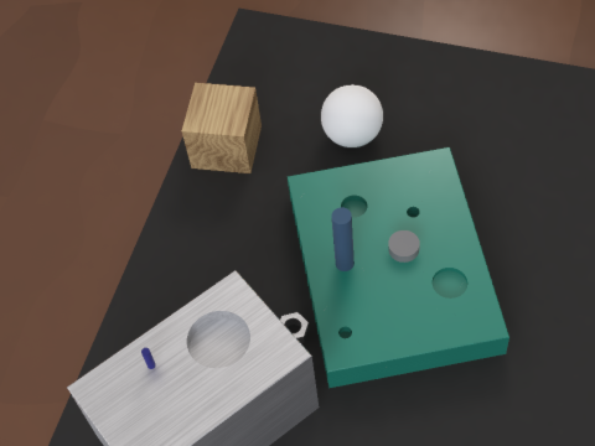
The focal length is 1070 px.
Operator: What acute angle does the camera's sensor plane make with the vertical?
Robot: 57 degrees
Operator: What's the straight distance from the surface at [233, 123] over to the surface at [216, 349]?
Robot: 165 mm
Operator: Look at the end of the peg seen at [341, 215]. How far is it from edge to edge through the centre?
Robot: 11 mm
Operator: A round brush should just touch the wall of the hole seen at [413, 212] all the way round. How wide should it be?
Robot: 8 mm
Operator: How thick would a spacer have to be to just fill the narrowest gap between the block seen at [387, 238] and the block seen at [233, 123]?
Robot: 31 mm
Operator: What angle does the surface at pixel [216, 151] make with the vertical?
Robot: 0 degrees
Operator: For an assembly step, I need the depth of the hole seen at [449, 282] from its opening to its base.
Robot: 4 mm
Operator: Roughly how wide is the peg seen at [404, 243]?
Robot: 18 mm
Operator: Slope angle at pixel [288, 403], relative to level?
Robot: 90 degrees
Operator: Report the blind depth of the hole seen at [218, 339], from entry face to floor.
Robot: 9 mm
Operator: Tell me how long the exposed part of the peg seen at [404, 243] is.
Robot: 6 mm
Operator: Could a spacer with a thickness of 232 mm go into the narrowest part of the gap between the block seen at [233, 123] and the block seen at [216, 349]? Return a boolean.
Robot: False
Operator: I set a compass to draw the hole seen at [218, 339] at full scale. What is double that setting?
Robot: 33 mm
